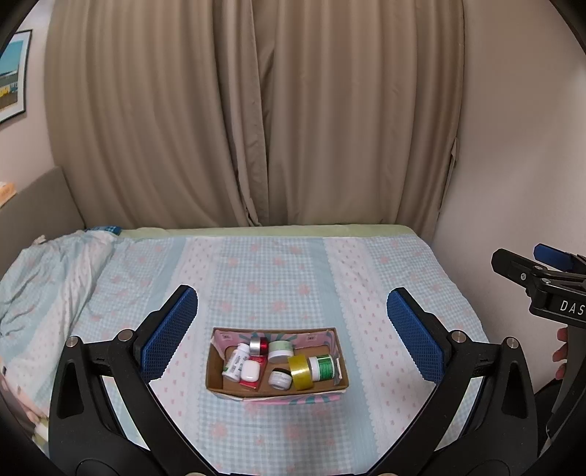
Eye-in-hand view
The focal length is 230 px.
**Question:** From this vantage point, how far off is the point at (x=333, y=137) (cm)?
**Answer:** 86.1 centimetres

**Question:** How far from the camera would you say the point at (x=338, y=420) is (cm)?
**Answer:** 41.8 centimetres

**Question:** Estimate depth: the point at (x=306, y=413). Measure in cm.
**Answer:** 43.9 centimetres

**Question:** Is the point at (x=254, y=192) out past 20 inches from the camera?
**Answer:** Yes

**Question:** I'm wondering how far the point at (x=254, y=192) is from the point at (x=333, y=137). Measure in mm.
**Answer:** 421 millimetres

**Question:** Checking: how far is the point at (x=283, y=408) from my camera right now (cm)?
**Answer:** 44.8 centimetres

